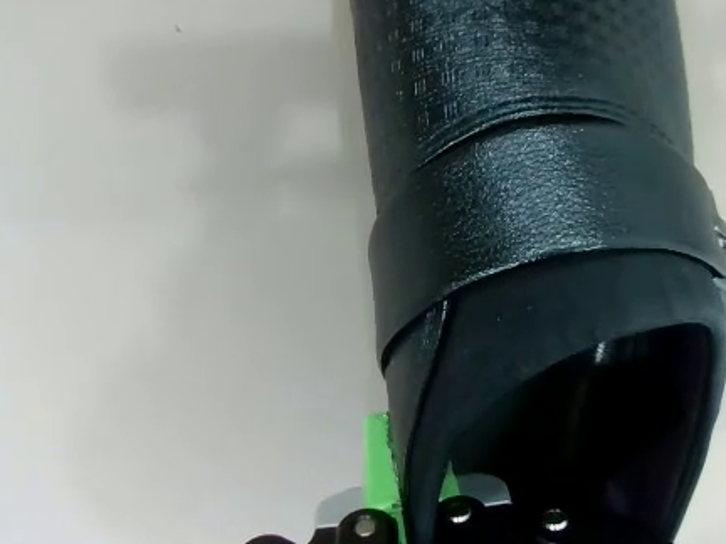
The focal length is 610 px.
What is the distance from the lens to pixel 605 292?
88mm

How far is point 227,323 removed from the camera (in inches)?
7.30

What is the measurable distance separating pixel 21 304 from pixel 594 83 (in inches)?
7.02

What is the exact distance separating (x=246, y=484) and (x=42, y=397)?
0.08 meters

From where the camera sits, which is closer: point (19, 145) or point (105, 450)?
point (19, 145)

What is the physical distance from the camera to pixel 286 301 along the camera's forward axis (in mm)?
184

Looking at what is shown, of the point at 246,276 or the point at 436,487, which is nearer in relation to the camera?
the point at 436,487

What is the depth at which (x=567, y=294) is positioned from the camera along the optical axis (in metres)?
0.09

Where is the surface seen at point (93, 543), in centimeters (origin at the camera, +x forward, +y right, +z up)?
(21.3, -11.0, -11.0)

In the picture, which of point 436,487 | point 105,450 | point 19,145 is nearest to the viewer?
point 436,487

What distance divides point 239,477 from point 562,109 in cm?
16.8

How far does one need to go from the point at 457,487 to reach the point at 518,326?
0.133 ft

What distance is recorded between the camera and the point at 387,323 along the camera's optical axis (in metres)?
0.11

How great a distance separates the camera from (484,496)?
0.11 metres

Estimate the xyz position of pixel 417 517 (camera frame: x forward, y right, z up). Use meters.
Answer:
(0.100, 0.009, -0.043)

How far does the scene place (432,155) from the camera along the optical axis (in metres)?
0.10

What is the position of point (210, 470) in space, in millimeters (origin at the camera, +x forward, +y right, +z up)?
(204, -54, -71)

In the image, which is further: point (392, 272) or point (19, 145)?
point (19, 145)

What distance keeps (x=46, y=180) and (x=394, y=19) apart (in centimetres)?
11.8

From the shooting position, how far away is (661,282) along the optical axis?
8.9cm

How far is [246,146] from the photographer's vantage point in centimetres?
16.8

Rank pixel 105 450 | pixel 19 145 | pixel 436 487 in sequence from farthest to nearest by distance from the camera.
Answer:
pixel 105 450 → pixel 19 145 → pixel 436 487

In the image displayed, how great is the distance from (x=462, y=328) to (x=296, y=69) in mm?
101
